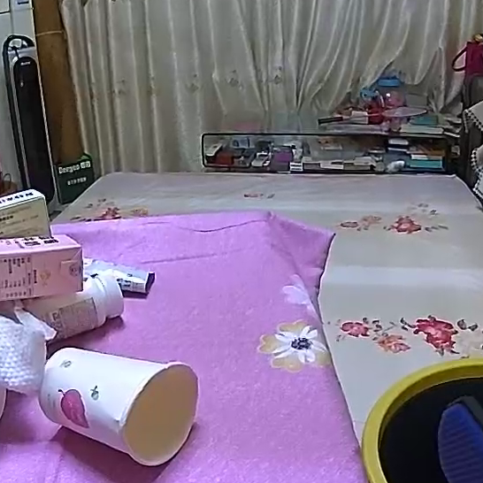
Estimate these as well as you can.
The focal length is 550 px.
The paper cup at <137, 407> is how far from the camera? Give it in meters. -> Somewhere near 0.290 meters.
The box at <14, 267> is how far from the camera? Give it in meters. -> Somewhere near 0.387 meters.
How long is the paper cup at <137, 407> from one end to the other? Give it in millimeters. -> Somewhere around 98 millimeters.
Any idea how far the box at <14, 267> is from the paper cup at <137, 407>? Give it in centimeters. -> Estimated: 16.2 centimeters.
